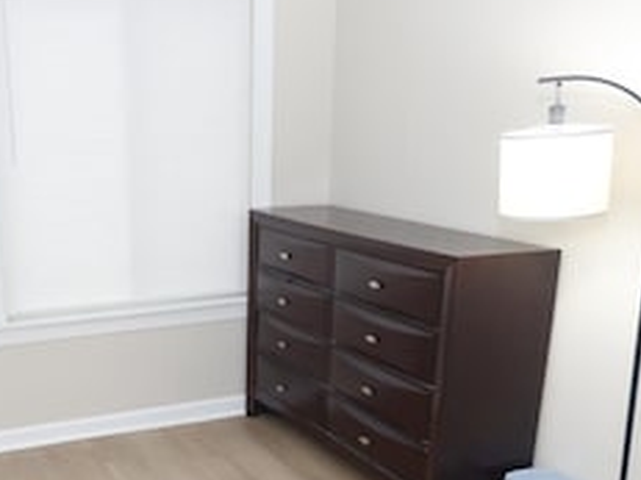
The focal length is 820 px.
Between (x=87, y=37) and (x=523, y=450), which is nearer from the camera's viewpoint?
(x=523, y=450)

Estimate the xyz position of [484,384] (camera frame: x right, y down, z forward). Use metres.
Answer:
(0.49, 0.45, 2.57)

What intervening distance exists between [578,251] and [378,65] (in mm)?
1234

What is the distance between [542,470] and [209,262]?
1.65 meters

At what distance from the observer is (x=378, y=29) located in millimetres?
3436

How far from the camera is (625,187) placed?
2.43m

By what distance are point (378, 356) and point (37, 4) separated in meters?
1.81

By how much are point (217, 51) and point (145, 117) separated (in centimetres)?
41

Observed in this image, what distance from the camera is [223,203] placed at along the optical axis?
3613 mm

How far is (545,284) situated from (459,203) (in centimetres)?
51

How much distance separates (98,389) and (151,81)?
1.29 metres

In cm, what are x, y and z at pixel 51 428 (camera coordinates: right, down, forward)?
(-114, 79, 328)

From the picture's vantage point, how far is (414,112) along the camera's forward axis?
324 centimetres

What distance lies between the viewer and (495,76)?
287cm

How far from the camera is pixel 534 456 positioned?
275 centimetres

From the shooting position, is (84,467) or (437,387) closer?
(437,387)

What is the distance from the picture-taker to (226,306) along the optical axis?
3646mm

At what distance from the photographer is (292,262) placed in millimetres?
3264

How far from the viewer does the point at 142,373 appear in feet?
11.4

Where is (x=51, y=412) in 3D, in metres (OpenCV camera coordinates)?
(-1.14, 0.72, 3.28)

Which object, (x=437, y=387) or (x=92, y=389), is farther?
(x=92, y=389)
